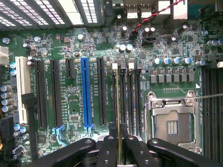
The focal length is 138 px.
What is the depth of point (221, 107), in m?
0.191
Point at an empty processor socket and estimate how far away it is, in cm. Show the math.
Pixel: (172, 121)
Endpoints: (151, 121), (198, 119)
Apparent size = sqrt((198 - 151)**2 + (121 - 119)**2) = 47 px
Physical size ~ 6.8 cm
Depth = focal length * physical size / apparent size = 138 * 6.8 / 47 = 20.0 cm
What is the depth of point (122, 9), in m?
0.173
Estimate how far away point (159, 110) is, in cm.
18.6
